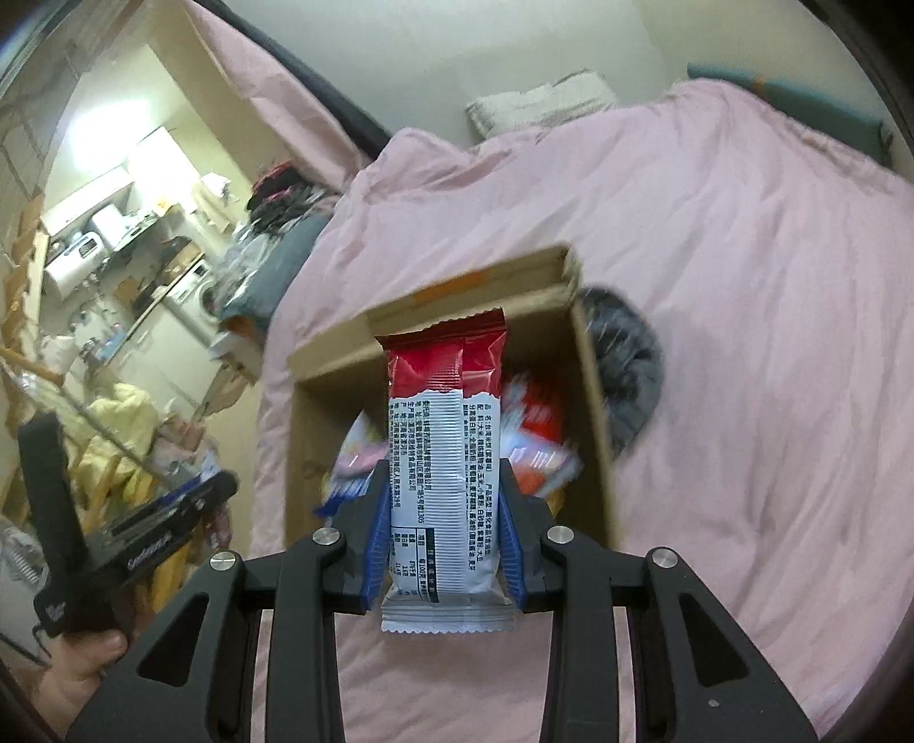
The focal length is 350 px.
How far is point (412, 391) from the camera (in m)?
0.108
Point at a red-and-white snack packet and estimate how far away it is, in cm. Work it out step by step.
Position in the image: (443, 370)
Endpoints: (391, 473), (497, 470)
Span in the image = √((497 - 391)² + (473 - 470)²) = 106 px
Real span ≈ 3.2 cm
Depth = focal length × real span / span in the image = 350 × 3.2 / 106 = 10.6 cm
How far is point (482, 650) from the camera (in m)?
0.221
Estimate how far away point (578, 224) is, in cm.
50.6
